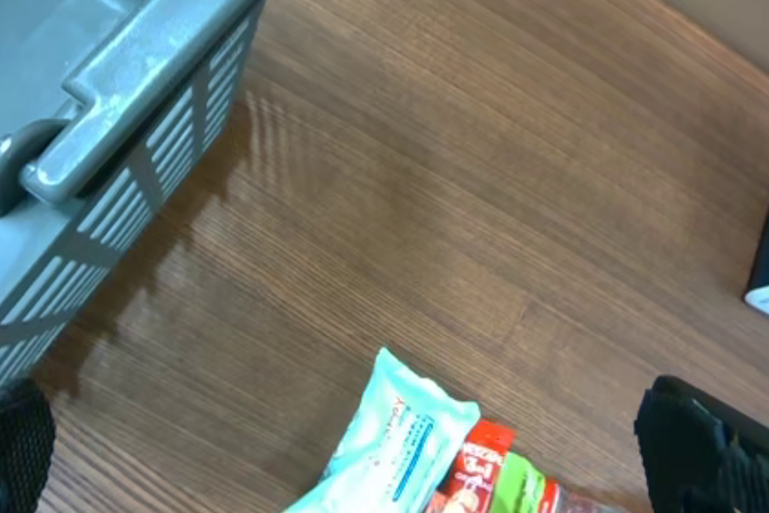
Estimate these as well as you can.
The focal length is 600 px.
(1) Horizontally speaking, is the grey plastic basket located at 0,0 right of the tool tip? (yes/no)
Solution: No.
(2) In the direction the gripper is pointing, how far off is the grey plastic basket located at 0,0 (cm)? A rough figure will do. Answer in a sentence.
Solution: The approach depth from the fingertips to the grey plastic basket located at 0,0 is about 32 centimeters.
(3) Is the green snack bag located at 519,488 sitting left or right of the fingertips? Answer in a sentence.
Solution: To grasp the green snack bag located at 519,488, the jaws have to slide right.
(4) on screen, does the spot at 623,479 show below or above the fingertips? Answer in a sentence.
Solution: In the picture, the spot at 623,479 is below the fingertips.
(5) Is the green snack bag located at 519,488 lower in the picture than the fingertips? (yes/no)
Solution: Yes.
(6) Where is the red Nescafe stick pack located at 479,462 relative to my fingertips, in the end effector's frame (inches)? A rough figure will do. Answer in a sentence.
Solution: It's 3 inches right, 10 inches down and 8 inches forward in the gripper's frame.
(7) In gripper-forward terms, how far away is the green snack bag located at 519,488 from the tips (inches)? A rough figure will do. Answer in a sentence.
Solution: In the pointing direction, the distance still to close between the jaws and the green snack bag located at 519,488 is 7 inches.
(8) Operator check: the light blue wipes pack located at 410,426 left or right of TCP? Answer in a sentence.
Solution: To center on the light blue wipes pack located at 410,426, the arm must translate right.
